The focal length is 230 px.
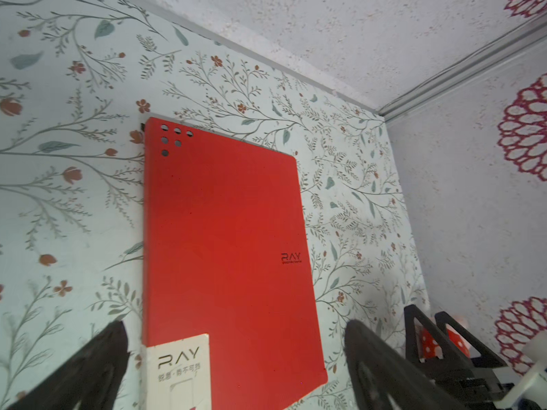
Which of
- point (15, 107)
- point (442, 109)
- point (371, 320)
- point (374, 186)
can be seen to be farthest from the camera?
point (442, 109)

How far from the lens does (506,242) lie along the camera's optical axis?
1.736ft

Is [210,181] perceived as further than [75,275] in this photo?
Yes

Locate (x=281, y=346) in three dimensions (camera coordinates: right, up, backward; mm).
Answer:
(6, -160, -283)

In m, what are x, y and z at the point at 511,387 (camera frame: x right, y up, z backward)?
(0.277, -0.203, -0.325)

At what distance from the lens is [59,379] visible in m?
0.056

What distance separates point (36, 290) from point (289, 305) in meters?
0.262

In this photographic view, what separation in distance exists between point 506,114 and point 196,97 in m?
0.615

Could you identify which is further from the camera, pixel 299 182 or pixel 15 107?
pixel 299 182

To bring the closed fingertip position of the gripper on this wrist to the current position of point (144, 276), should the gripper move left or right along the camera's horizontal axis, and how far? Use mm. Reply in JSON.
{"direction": "left", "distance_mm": 109}

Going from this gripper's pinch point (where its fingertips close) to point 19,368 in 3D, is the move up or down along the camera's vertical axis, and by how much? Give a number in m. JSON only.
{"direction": "down", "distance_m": 0.064}

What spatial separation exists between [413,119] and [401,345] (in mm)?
511

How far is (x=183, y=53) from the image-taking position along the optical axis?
30.1 centimetres

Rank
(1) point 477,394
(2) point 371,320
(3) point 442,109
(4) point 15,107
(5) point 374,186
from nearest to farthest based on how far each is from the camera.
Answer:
1. (4) point 15,107
2. (1) point 477,394
3. (2) point 371,320
4. (5) point 374,186
5. (3) point 442,109

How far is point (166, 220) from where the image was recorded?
0.220 meters

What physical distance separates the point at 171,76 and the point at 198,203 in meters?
0.166

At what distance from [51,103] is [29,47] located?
0.057m

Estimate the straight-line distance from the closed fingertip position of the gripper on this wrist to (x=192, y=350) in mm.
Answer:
155

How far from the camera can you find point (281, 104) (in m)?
0.409

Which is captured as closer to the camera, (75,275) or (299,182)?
(75,275)

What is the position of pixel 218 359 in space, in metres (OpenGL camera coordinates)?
(-0.057, -0.146, -0.226)

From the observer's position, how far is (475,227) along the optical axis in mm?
565

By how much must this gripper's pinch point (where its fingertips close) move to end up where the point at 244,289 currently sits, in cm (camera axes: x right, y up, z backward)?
(-2.1, -4.2, -17.2)

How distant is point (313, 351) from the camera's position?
0.317m

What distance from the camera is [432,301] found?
0.612 m

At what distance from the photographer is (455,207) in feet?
1.939

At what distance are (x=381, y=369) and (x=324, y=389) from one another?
318 millimetres
